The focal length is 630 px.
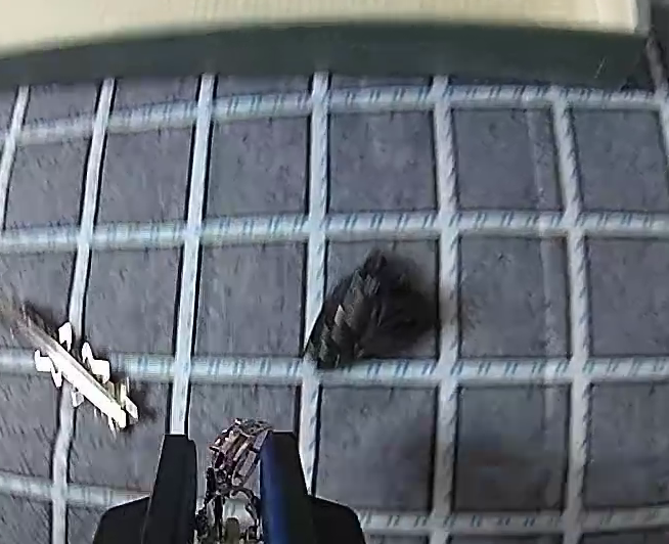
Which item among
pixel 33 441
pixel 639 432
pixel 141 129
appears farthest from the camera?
pixel 141 129

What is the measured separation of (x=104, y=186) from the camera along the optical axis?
0.205m

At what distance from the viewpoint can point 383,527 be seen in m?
0.167

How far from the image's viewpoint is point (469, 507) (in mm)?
166

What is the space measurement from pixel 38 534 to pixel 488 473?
143mm

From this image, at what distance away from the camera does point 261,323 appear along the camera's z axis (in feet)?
0.611

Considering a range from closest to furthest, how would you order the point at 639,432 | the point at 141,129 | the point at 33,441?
1. the point at 639,432
2. the point at 33,441
3. the point at 141,129

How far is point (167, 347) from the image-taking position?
0.616 feet

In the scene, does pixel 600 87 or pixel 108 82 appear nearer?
pixel 600 87

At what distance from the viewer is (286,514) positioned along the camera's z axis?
86 millimetres

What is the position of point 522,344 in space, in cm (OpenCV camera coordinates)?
(5.4, 2.0, 17.5)

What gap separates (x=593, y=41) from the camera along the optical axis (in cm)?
16.4

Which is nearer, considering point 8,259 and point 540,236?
point 540,236

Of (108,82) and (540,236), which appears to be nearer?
(540,236)

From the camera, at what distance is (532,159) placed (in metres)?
0.189

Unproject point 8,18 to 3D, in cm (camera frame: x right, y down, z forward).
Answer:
(-13.5, -11.2, 23.0)

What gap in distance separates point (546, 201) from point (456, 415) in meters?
0.069

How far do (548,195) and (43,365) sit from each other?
0.171 metres

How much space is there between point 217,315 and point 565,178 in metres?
0.116

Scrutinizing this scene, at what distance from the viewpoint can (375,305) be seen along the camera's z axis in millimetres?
174

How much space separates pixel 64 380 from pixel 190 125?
0.314 feet

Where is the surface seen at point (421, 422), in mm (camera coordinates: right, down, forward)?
(25, 42, 174)
